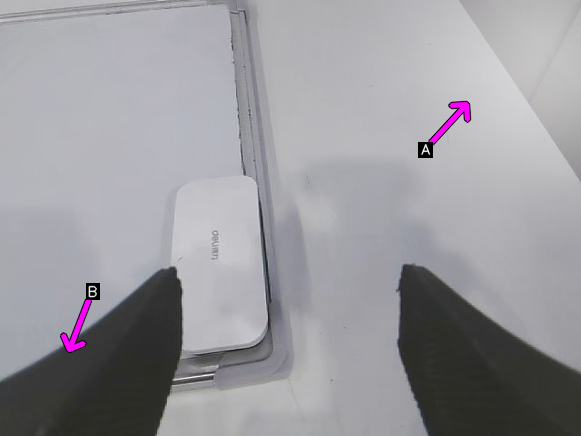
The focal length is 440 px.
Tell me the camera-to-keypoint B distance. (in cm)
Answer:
about 8.1 cm
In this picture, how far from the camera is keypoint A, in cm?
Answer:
about 42.9 cm
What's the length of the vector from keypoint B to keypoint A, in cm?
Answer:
about 42.2 cm
